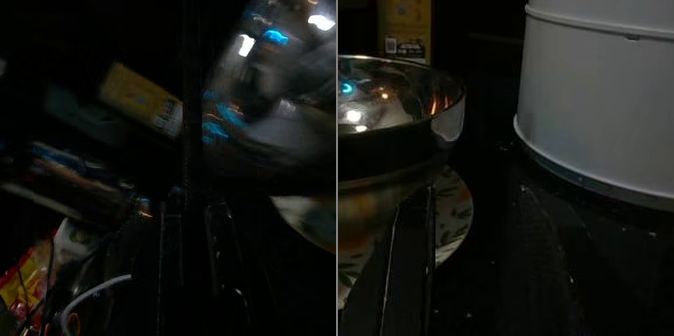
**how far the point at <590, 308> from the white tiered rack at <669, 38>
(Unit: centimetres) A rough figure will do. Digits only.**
24

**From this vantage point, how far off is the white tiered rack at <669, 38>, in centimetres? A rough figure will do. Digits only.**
28

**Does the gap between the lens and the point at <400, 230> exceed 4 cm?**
yes

